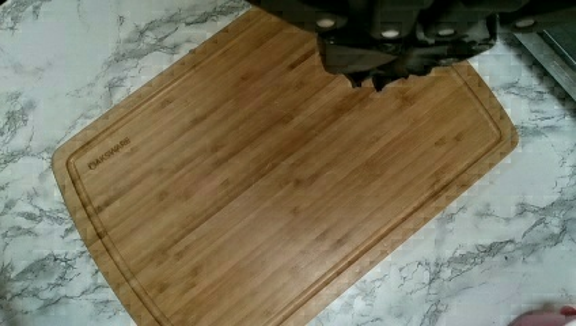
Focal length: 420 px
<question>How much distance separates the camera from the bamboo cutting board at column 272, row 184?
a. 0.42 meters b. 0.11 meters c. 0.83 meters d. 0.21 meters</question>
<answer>a</answer>
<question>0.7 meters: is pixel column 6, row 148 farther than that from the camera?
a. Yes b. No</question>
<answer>b</answer>
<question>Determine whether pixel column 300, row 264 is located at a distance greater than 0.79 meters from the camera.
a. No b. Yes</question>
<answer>a</answer>
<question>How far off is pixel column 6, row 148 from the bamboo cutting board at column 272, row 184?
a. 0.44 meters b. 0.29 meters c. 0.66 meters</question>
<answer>b</answer>
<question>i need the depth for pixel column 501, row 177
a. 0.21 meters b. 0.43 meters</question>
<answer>b</answer>
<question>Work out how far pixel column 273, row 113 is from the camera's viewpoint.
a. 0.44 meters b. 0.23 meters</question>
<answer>a</answer>
